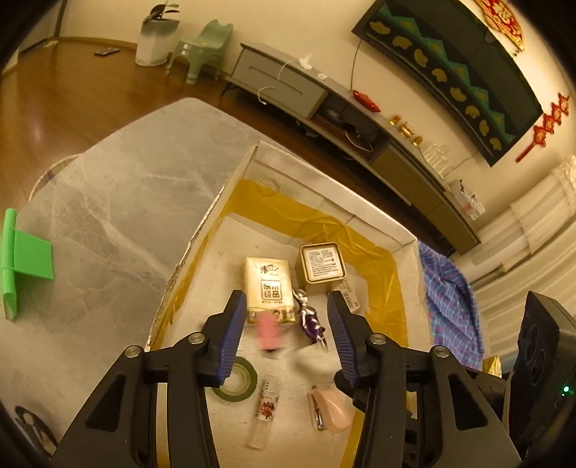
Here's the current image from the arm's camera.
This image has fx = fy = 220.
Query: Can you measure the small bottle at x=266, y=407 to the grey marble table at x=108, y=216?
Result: Around 273 millimetres
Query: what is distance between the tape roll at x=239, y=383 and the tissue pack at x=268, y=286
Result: Around 107 millimetres
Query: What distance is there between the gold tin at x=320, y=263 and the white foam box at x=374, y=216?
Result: Around 80 millimetres
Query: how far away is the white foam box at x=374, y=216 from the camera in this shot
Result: Around 231 millimetres
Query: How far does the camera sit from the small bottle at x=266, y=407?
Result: Around 172 millimetres
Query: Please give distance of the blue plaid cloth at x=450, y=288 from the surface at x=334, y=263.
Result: Around 423 millimetres
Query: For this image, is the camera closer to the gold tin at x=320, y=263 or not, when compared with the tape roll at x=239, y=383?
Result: Nope
